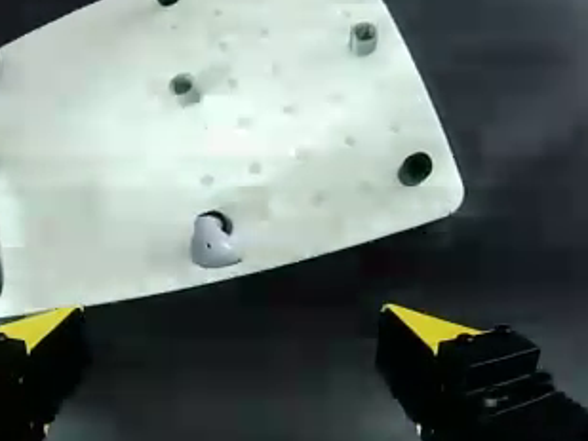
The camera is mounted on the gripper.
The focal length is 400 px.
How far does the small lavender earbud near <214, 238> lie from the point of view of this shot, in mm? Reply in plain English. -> Along the camera's viewing axis, the small lavender earbud near <214, 238> is 125 mm out.
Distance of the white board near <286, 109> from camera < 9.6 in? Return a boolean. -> True
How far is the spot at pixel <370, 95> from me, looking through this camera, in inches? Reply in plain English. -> Along the camera's viewing axis, the spot at pixel <370, 95> is 6 in out.
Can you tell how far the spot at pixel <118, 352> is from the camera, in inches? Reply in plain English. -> The spot at pixel <118, 352> is at a depth of 6 in.
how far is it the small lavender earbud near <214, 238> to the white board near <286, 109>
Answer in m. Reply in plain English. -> The distance from the small lavender earbud near <214, 238> to the white board near <286, 109> is 0.07 m.
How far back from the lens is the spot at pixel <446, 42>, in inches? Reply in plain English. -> Relative to the camera, the spot at pixel <446, 42> sits at a depth of 7 in.
